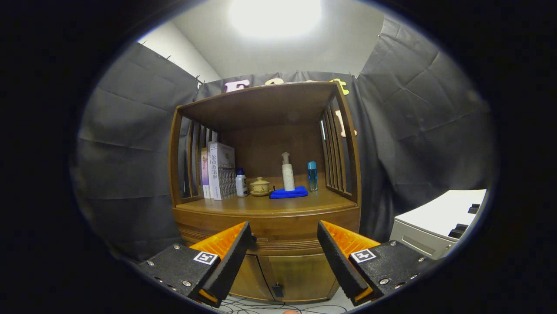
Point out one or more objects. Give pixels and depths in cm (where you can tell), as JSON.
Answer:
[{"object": "drawer", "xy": [285, 226], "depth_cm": 29.2}, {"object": "white pump bottle", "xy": [287, 172], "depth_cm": 58.3}, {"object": "bright ceiling light", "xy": [274, 15]}, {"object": "small dark latch", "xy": [277, 289]}, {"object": "dark cap", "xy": [240, 172], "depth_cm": 56.4}, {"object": "folded blue cloth", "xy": [288, 192], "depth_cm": 50.0}]

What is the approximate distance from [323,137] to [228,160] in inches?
17.35

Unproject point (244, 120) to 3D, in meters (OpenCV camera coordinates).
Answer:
(-0.168, -0.214, 0.592)

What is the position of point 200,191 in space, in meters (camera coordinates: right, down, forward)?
(-0.330, 0.133, 0.494)

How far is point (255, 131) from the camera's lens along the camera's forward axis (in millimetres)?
699

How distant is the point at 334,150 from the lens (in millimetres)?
464

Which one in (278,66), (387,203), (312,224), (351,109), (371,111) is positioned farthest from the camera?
(278,66)

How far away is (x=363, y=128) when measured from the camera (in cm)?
106.1

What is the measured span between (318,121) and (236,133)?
425 mm

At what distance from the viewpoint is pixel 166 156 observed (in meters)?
0.806

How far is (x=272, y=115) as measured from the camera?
56.4cm

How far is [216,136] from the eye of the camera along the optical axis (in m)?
0.678

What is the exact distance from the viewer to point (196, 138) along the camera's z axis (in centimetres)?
50.1

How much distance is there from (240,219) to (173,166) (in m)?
0.291

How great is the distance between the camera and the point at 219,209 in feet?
1.154

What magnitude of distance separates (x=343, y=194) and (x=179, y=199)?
1.733 ft

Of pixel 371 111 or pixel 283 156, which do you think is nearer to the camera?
pixel 283 156
